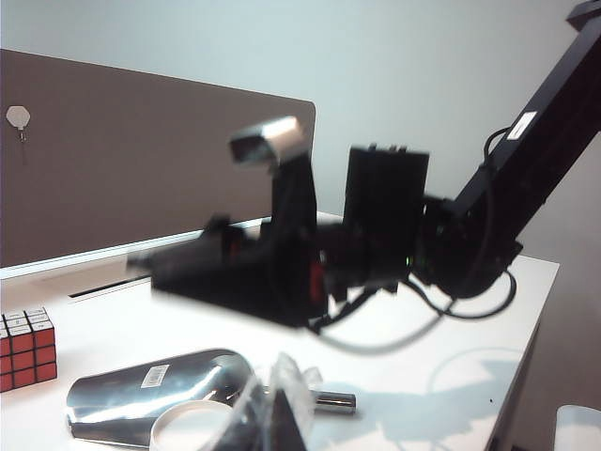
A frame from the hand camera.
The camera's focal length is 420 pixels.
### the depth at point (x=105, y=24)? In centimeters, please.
199.3cm.

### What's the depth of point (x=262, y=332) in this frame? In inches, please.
Depth: 22.7in.

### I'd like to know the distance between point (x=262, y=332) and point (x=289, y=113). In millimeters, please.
695mm

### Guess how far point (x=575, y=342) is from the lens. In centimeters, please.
Point (x=575, y=342) sits about 118.1cm away.

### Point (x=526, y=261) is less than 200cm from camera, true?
Yes.

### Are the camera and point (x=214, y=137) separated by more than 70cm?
Yes.

